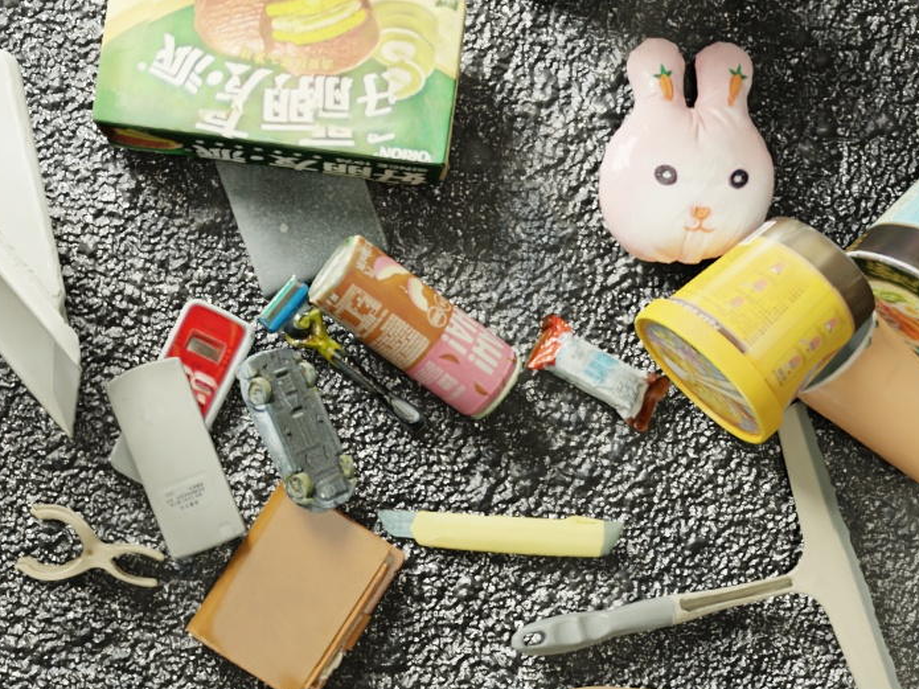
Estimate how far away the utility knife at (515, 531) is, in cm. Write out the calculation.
Edge pixels: (384, 529), (619, 538)
True span parallel to the image plane ~ 16.9 cm
Apparent span = sqrt((619 - 384)**2 + (538 - 529)**2) = 235 px
Focal length ~ 1210 px
Depth = focal length * true span / apparent span = 1210 * 16.9 / 235 = 87.0 cm
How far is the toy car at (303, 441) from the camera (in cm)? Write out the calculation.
Edge pixels: (263, 350), (331, 509)
True span parallel to the image plane ~ 12.1 cm
Apparent span = sqrt((331 - 263)**2 + (509 - 350)**2) = 173 px
Depth = focal length * true span / apparent span = 1210 * 12.1 / 173 = 84.6 cm
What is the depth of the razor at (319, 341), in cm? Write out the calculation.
Edge pixels: (261, 311), (426, 420)
True span parallel to the image plane ~ 14.0 cm
Apparent span = sqrt((426 - 261)**2 + (420 - 311)**2) = 198 px
Depth = focal length * true span / apparent span = 1210 * 14.0 / 198 = 85.6 cm
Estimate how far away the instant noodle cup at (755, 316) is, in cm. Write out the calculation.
Edge pixels: (834, 242), (687, 397)
True span parallel to the image plane ~ 14.4 cm
Apparent span = sqrt((834 - 687)**2 + (397 - 242)**2) = 214 px
Depth = focal length * true span / apparent span = 1210 * 14.4 / 214 = 81.4 cm
